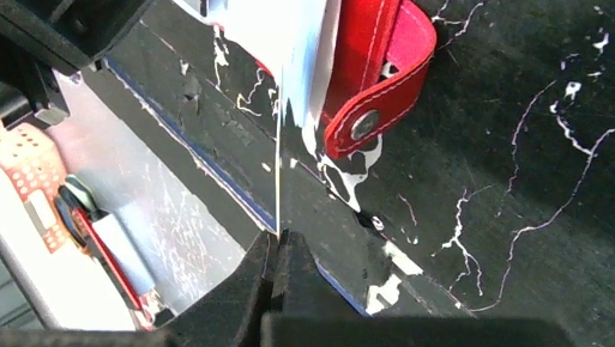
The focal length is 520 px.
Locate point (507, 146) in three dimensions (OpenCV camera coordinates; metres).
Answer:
(0.057, -0.008, 0.148)

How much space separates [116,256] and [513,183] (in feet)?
1.971

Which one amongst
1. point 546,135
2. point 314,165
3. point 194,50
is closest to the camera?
point 546,135

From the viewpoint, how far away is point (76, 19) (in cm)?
15.9

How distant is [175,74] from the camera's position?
11.93 inches

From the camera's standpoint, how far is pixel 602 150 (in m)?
0.127

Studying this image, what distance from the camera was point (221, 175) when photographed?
32.0cm

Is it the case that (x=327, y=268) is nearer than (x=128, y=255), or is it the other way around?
(x=327, y=268)

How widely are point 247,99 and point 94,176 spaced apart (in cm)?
46.3

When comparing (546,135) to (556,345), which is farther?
(546,135)

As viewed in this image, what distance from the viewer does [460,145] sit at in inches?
6.35

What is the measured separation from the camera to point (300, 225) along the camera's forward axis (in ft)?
0.906

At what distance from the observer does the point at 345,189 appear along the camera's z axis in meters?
0.223

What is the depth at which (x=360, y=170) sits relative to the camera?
208mm

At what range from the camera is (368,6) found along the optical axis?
0.154 m

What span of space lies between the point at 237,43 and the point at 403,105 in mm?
111

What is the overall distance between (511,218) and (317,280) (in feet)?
0.278

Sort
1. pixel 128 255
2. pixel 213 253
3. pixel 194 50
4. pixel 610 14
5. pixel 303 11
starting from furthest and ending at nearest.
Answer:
pixel 128 255 → pixel 213 253 → pixel 194 50 → pixel 303 11 → pixel 610 14

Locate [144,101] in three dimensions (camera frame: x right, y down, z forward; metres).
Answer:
(-0.113, -0.050, 0.360)

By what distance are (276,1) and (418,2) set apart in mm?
56

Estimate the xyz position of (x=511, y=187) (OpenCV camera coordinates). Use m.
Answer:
(0.061, 0.004, 0.154)

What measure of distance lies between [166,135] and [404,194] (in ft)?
0.715

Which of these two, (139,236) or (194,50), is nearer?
(194,50)
